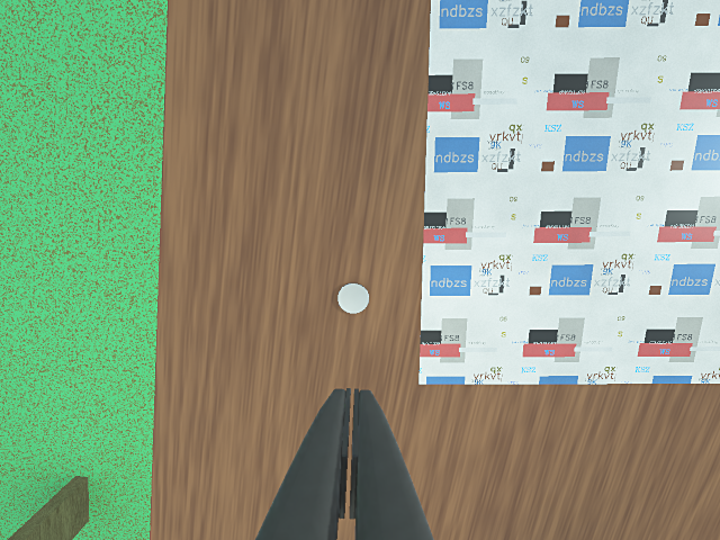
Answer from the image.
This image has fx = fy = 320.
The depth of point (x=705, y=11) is 7 inches.
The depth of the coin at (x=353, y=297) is 8 inches.
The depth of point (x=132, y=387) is 47 inches.
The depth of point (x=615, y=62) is 7 inches.
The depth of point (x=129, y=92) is 40 inches.
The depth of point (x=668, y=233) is 8 inches.
